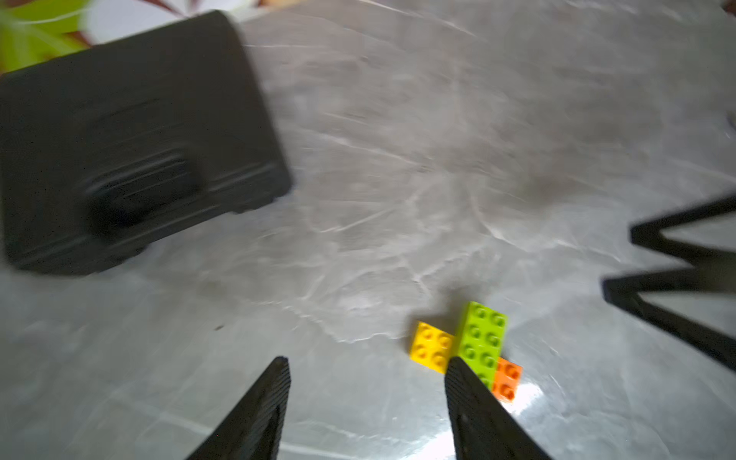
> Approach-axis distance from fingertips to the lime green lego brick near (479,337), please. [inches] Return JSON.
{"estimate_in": 3.6}
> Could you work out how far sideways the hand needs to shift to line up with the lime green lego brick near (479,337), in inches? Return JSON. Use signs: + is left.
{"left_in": -3.7}
